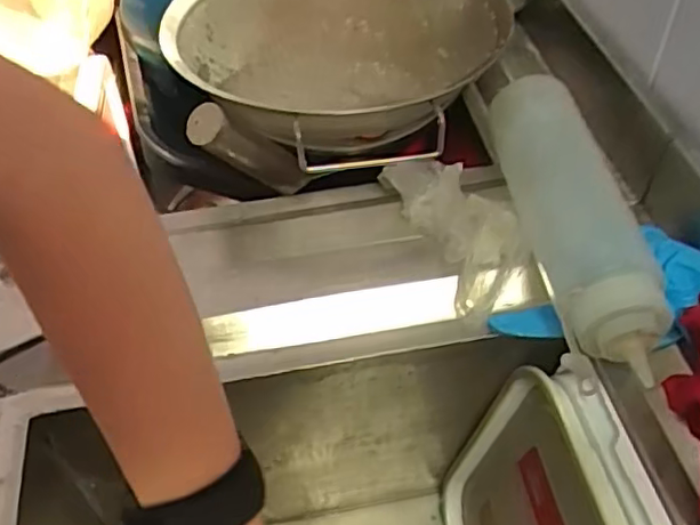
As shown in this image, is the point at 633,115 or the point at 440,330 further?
the point at 633,115

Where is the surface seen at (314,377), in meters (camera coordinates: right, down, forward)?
(-0.024, 0.078, 0.480)

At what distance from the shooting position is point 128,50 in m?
0.694

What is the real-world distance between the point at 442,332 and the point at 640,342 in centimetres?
13.1

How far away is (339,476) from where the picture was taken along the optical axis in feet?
1.997

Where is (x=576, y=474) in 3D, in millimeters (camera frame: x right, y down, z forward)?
(152, 142, 473)

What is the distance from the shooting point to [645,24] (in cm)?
55.6

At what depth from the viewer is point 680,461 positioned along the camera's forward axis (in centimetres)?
43.0

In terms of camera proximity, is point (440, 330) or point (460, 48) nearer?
point (440, 330)

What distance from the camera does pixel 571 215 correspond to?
472mm

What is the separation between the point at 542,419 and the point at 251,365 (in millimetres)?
215

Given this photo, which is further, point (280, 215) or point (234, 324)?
point (280, 215)

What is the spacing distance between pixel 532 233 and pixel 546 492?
180 millimetres

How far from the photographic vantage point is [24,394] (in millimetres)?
458

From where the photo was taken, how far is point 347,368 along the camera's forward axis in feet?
1.582

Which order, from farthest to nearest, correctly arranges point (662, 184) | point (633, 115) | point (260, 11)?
1. point (260, 11)
2. point (633, 115)
3. point (662, 184)

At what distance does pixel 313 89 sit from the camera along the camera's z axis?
644mm

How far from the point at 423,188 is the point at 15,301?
0.988ft

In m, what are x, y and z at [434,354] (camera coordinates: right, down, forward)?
(0.059, 0.064, 0.488)

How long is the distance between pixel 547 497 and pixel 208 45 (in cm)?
45.7

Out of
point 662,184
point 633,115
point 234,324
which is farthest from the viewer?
point 633,115

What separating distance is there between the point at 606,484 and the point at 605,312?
10.5 centimetres

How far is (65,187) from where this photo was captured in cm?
25.3
